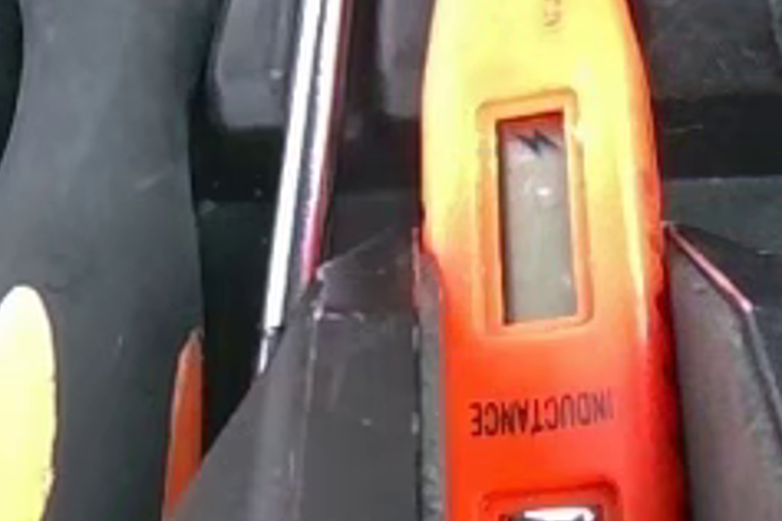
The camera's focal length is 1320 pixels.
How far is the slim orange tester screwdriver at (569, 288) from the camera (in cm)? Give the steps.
Actual size ≈ 1.6 cm
Edge pixels: (435, 294), (663, 284)
Apparent size = sqrt((663 - 435)^2 + (294 - 284)^2) = 228 px
Depth = focal length * actual size / apparent size = 1320 * 1.6 / 228 = 9.3 cm
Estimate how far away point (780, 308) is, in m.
0.082
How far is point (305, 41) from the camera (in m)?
0.119
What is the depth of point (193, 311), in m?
0.111
